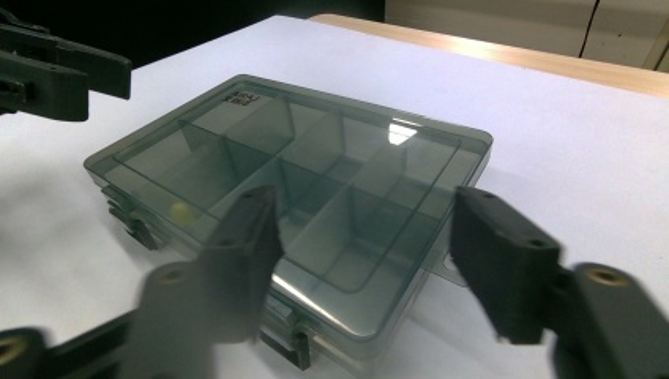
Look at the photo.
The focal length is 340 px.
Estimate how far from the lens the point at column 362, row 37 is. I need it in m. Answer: Approximately 0.436 m.
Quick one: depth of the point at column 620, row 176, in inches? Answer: It's 8.3 in away.
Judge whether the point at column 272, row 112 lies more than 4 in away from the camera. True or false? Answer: true
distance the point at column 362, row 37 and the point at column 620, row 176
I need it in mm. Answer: My estimate is 324 mm.
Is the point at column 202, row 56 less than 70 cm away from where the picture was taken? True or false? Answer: true
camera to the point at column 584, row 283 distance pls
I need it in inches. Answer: Maybe 2.4 in.
